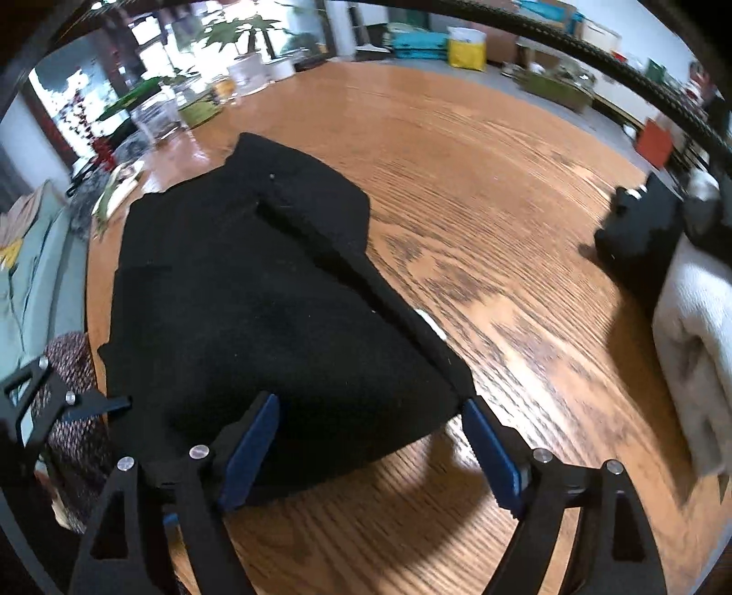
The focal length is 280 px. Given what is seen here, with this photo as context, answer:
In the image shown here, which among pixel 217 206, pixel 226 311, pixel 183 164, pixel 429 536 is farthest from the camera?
pixel 183 164

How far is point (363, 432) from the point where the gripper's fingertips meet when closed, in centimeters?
2.2

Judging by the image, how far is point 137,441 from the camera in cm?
13.7

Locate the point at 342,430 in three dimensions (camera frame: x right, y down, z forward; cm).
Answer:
(-1.2, 5.6, 13.7)

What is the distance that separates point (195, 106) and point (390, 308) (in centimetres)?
63.1

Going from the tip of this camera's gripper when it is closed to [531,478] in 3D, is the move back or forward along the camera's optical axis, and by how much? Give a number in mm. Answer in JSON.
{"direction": "back", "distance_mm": 66}

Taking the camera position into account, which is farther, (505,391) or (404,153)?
(404,153)

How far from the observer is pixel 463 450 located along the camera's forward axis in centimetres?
13.7

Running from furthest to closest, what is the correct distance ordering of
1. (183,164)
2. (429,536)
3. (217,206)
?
(183,164)
(217,206)
(429,536)

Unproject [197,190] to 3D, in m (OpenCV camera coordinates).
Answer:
(-0.192, -0.148, 0.256)

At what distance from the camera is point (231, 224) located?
216 millimetres

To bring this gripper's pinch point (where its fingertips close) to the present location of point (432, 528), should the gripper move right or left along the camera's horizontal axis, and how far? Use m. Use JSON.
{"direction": "right", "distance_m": 0.035}

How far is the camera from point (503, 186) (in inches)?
8.39

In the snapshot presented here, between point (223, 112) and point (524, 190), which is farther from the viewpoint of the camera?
point (223, 112)

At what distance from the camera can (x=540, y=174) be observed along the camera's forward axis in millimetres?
217

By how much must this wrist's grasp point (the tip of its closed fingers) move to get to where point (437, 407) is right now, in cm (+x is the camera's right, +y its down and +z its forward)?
(3.5, 0.8, 0.7)

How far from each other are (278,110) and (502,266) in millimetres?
432

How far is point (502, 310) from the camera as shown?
6.57 inches

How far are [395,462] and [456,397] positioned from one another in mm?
50

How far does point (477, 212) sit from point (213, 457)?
0.753ft

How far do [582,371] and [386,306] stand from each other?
0.135 meters

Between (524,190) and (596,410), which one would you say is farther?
(524,190)

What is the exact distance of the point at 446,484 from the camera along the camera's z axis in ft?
0.430

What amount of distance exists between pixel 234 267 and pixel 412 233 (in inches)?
5.33

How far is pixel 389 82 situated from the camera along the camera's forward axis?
0.358m

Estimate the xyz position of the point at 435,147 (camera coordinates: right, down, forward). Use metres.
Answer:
(0.071, -0.179, 0.248)

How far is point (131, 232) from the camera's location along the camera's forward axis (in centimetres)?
24.1
